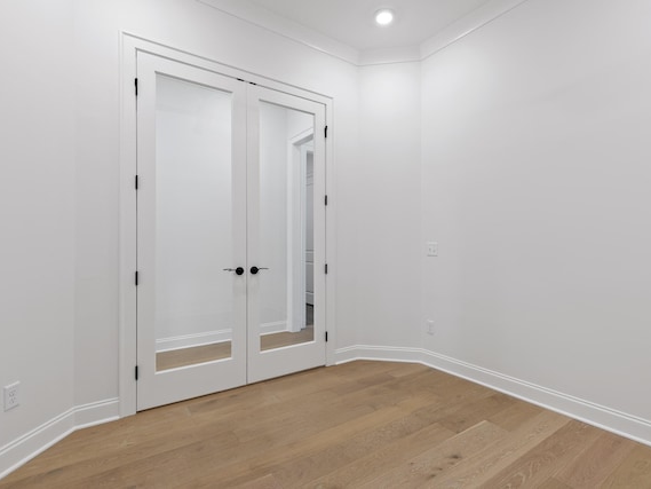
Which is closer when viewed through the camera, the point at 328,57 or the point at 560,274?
the point at 560,274

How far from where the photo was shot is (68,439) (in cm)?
216

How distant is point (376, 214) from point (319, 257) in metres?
0.74

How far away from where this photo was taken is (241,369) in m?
2.88

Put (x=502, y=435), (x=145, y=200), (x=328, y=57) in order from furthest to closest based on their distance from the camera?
(x=328, y=57)
(x=145, y=200)
(x=502, y=435)

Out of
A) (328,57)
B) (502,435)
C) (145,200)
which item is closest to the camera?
(502,435)

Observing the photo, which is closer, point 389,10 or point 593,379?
point 593,379

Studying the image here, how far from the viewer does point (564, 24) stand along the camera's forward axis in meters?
2.39

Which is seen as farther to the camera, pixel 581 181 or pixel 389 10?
pixel 389 10

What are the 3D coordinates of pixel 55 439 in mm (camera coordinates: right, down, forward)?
(-1588, 1147, 2133)

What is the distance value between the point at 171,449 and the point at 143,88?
2.33m

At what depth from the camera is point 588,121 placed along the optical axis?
2.26 metres

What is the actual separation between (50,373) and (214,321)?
40.1 inches

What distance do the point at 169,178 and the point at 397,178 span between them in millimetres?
2064

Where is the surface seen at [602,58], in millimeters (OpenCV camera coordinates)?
(1776, -1187, 2197)

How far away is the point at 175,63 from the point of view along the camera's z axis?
8.60 ft

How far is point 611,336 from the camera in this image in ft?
7.12

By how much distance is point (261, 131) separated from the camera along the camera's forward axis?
3.01m

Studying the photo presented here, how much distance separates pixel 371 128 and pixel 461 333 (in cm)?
215

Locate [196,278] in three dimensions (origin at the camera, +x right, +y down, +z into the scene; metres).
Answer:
(-0.99, 0.27, 2.76)

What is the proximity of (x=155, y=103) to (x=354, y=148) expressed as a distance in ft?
5.90

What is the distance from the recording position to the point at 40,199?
6.79ft

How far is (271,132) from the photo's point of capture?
3085 mm
